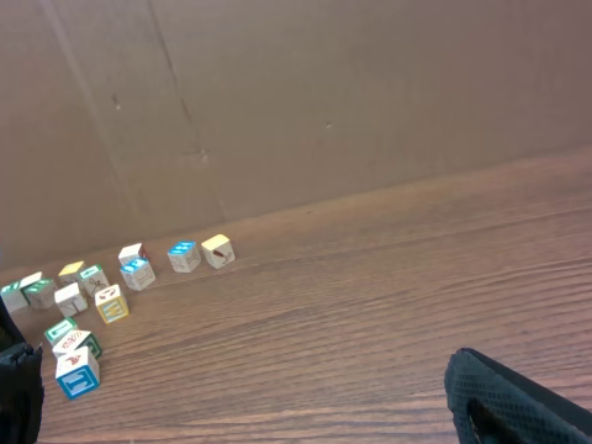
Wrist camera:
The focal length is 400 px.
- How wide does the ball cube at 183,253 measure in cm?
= 4
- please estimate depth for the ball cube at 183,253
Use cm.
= 53
